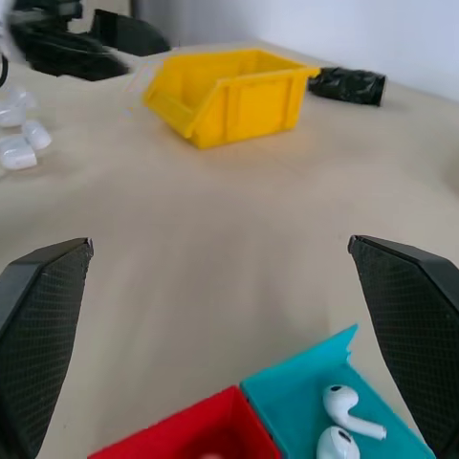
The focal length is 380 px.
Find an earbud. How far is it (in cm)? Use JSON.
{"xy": [336, 444], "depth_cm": 17.1}
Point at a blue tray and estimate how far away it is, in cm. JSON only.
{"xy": [284, 392], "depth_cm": 20.1}
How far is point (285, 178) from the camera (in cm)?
42.0
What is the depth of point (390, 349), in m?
0.081
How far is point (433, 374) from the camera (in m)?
0.067
